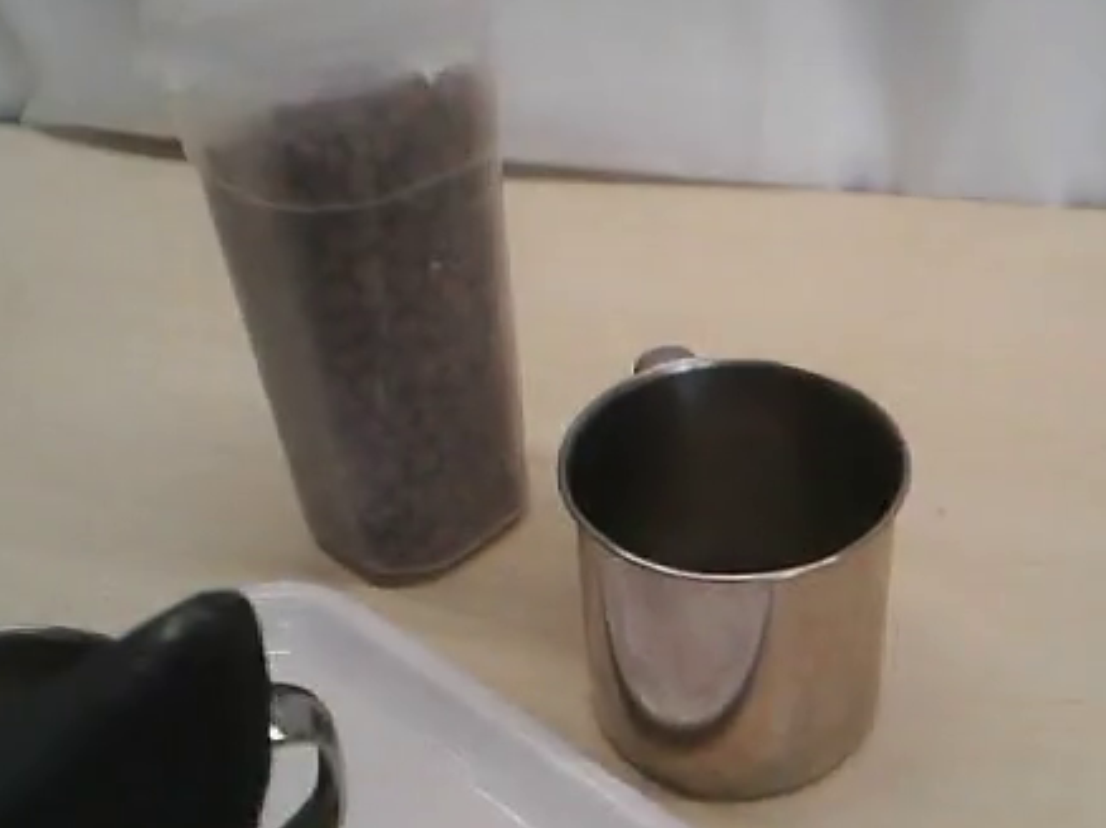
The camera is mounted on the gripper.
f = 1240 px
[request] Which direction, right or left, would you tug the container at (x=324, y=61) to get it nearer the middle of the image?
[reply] Right
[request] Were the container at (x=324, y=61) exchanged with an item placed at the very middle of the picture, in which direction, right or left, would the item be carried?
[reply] Left
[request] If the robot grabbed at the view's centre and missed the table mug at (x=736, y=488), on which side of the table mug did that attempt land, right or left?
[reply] Left
